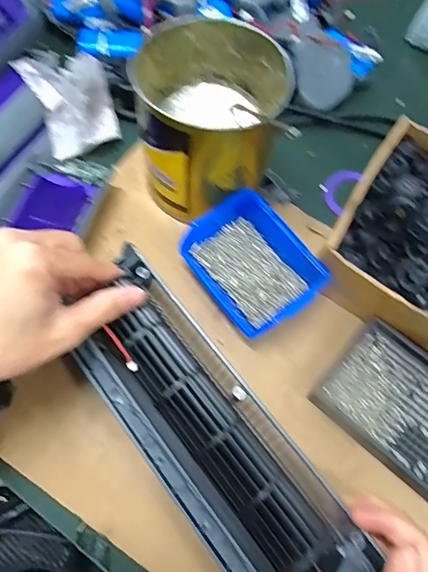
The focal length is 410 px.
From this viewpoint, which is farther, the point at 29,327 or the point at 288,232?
the point at 288,232

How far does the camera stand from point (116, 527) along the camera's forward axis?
0.297 metres

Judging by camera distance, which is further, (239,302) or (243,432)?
(239,302)

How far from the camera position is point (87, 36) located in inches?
17.87

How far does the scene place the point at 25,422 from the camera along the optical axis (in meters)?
0.321

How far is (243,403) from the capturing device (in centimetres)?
30.6

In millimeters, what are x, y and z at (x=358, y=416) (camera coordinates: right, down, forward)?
(115, 103, 321)

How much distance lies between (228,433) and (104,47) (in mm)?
423

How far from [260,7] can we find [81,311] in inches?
15.28

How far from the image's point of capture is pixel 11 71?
379mm

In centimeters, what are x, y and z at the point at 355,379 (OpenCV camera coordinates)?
(11.6, 7.6, 33.2)

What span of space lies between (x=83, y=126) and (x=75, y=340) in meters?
0.253

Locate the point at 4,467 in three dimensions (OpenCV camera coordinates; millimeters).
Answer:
(-162, 141, 315)

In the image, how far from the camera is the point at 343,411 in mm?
322

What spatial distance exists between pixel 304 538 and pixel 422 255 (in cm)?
22.2

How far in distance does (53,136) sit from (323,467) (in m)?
0.394

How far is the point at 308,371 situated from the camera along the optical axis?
347mm

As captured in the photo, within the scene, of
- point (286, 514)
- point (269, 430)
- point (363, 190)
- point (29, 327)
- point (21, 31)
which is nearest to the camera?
point (29, 327)

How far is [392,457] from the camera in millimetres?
313

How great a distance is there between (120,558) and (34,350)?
0.578 feet

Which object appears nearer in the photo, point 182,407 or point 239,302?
point 182,407

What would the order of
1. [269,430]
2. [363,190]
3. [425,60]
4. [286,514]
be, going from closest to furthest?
[286,514] → [269,430] → [363,190] → [425,60]

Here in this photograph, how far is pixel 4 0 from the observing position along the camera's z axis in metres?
0.445
